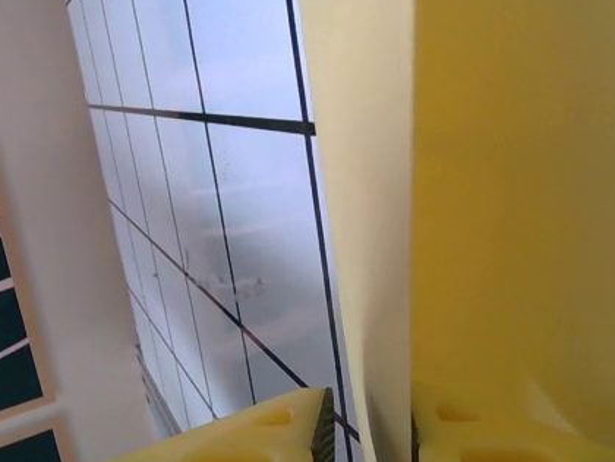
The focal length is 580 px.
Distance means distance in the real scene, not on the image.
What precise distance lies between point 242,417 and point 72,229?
2.070 ft

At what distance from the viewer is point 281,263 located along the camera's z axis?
0.701ft

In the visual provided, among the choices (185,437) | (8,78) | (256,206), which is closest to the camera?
(185,437)

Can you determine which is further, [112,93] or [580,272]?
[112,93]

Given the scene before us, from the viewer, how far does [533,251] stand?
0.093 m

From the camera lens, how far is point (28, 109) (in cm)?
61.9

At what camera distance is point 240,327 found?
28.5 cm

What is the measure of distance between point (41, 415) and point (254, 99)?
24.87 inches

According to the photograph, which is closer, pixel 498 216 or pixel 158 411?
pixel 498 216

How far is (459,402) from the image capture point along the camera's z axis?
3.23 inches

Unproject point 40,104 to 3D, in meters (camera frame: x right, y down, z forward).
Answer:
(-0.279, -0.133, 0.621)

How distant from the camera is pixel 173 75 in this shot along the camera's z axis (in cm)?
28.7

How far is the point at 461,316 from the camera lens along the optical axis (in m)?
0.101

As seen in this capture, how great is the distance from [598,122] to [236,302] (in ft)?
0.725

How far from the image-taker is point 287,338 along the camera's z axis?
228 mm

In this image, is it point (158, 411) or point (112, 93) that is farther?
point (158, 411)

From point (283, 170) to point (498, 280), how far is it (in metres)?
0.106

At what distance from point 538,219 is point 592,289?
1.4cm

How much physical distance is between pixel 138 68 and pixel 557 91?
317 mm

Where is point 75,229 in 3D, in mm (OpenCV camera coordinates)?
(-256, -2, 661)

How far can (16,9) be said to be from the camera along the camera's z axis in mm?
594

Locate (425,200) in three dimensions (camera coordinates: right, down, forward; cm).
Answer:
(2.1, -0.5, 9.9)

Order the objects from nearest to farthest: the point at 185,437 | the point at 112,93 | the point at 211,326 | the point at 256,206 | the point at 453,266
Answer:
the point at 185,437
the point at 453,266
the point at 256,206
the point at 211,326
the point at 112,93
